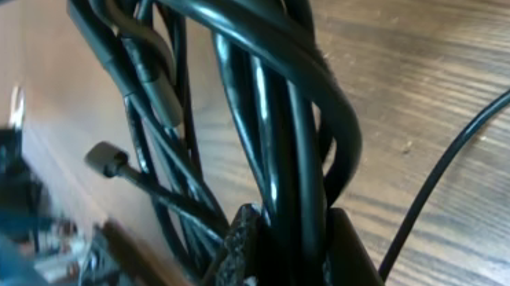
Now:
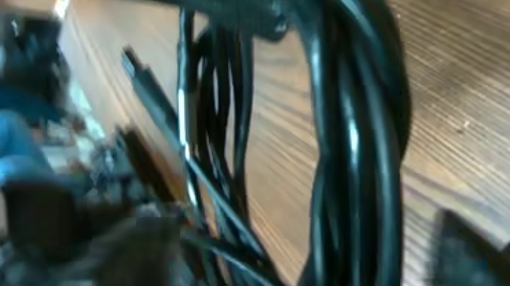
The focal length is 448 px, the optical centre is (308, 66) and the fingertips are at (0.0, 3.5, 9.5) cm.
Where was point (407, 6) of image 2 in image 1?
[331, 45]
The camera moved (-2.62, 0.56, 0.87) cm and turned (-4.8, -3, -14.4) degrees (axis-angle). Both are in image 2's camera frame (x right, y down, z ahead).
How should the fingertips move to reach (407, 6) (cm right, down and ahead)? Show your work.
In image 1: (331, 45)
Lens distortion: small
Corrected for the turn = (331, 45) rotated by (4.8, 3, 14.4) degrees = (364, 17)
Disparity in x = 364 - 407 = -43 px
Pixels from centre = 364 - 308 = 56 px
Depth = (focal length × move right - pixels from centre × move ahead) / disparity = (448 × (-2.62) - 56 × 0.87) / (-43) = (-1173.76 - 48.72) / (-43) = -1222.48 / (-43) = 28.4 cm
Right of the camera = (x - centre x) × depth / focal length = (407 - 308) × 28.4 / 448 = 6.3 cm
Down from the camera = (y - centre y) × depth / focal length = (6 - 66) × 28.4 / 448 = -3.8 cm
From the fingertips = (right, down, depth) - fingertips = (6.3, -3.8, 28.4) - (0.0, 3.5, 9.5) = (6.3, -7.3, 18.9) cm
Would closing now pinch that exact spot? no
